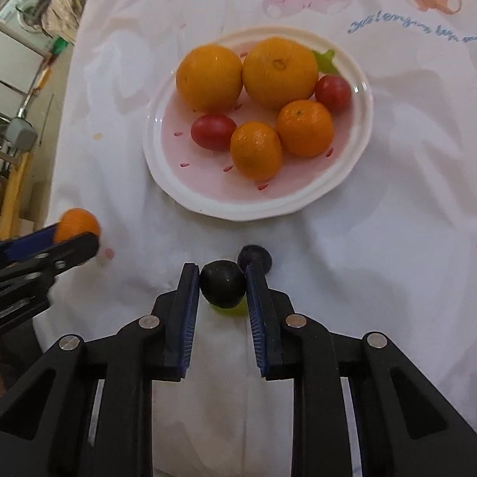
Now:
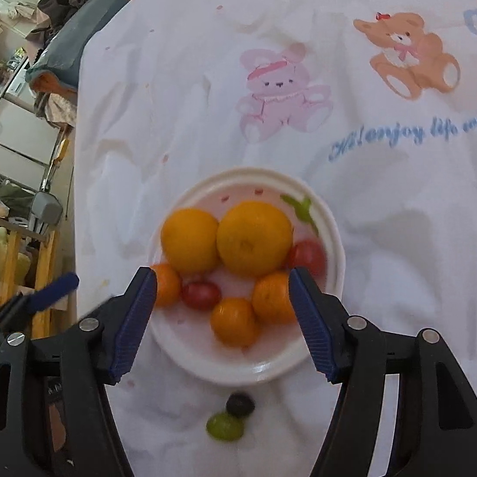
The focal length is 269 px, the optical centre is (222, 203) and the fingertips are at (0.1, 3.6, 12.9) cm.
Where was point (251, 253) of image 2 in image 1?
[282, 72]
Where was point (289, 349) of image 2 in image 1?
[317, 181]
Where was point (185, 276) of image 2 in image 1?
[200, 111]
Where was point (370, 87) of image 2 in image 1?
out of view
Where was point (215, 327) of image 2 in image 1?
[234, 151]
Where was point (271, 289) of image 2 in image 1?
[302, 107]
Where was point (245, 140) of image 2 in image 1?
[267, 15]
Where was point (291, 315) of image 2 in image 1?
[325, 135]
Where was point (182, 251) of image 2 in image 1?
[203, 82]
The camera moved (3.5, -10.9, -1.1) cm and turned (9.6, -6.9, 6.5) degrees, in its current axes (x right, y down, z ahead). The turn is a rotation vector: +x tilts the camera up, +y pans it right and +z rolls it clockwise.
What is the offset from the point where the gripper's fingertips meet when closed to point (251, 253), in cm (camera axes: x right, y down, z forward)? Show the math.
Same point in image 1: (282, 72)
Lens distortion: too large to triangulate
Depth by eye: about 19.7 cm
Right of the camera = (x - centre x) * depth / focal length = (251 - 222) * 19.7 / 269 = 2.1 cm
Down from the camera = (y - centre y) * depth / focal length = (253 - 203) * 19.7 / 269 = 3.7 cm
From the fingertips = (right, down, depth) - fingertips = (2.1, 3.7, 19.7) - (0.1, 3.6, 12.9) = (2.0, 0.1, 6.8) cm
If I closed now, would that point be between the fingertips? no
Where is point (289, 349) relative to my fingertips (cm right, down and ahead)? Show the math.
Same point in image 1: (317, 181)
Lens distortion: too large to triangulate
Depth by eye: about 18.0 cm
Right of the camera: about 5.1 cm
Down from the camera: about 11.2 cm
From the fingertips = (right, down, depth) - fingertips = (5.1, 11.2, 18.0) - (0.1, 3.6, 12.9) = (5.0, 7.6, 5.1) cm
If I closed now, would that point be between the fingertips? no
